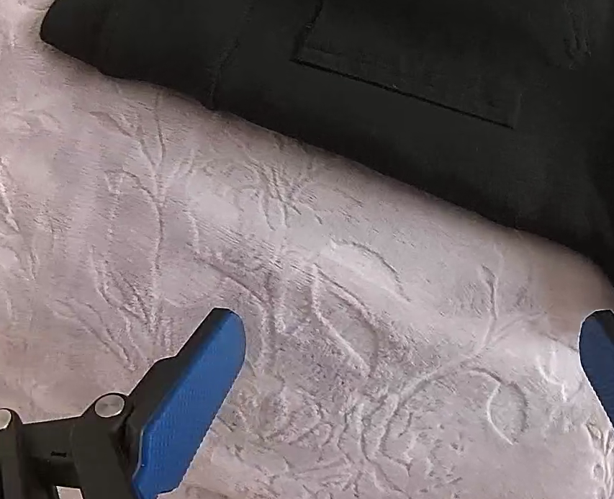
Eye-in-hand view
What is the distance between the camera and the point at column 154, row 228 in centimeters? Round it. 17 centimeters.
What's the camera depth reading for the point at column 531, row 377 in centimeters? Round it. 16 centimeters.
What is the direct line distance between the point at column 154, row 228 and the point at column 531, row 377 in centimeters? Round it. 16 centimeters.
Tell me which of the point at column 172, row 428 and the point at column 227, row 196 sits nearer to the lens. The point at column 172, row 428.
